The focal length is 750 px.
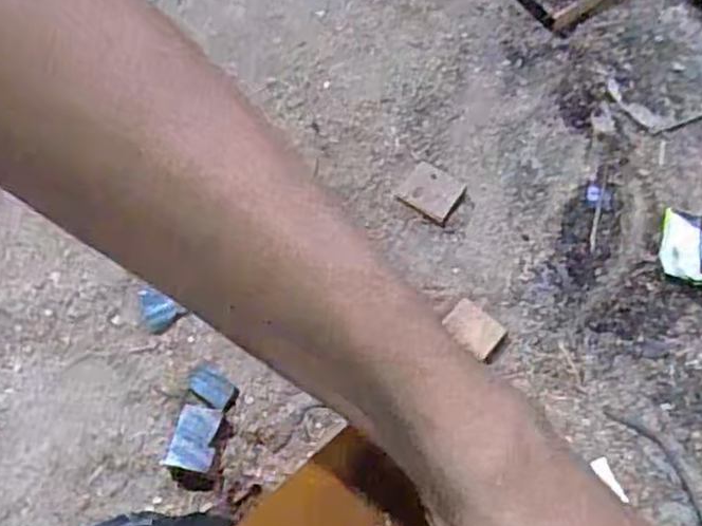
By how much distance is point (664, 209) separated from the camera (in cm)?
51.3

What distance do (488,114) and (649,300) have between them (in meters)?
0.192

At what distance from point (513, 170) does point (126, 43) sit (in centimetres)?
37.5

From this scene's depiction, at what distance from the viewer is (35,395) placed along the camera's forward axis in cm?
48.4

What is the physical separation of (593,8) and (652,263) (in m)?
0.241

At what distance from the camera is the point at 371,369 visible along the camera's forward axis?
0.666 feet

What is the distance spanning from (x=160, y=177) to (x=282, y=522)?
11.6 centimetres

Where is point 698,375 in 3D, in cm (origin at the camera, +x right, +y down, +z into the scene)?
(21.9, 7.1, 45.5)

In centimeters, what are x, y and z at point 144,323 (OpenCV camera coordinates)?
(-13.4, 4.0, 50.0)

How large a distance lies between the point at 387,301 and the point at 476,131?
1.296 ft

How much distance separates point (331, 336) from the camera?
20.7cm

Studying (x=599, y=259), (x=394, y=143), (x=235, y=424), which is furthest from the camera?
(x=394, y=143)

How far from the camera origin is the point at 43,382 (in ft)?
1.601

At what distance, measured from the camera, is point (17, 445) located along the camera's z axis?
18.44 inches

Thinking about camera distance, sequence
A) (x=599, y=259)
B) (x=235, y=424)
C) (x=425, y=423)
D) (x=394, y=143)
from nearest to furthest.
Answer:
(x=425, y=423) → (x=235, y=424) → (x=599, y=259) → (x=394, y=143)

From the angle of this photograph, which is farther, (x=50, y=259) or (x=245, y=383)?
(x=50, y=259)

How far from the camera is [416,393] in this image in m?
0.198

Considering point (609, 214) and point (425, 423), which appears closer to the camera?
point (425, 423)

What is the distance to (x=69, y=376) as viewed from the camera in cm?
48.7

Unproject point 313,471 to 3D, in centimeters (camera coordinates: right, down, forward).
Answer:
(-1.2, 6.9, 24.8)

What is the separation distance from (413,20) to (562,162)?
19.0 centimetres

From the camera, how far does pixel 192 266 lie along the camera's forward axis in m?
0.224

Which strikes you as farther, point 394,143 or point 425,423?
point 394,143
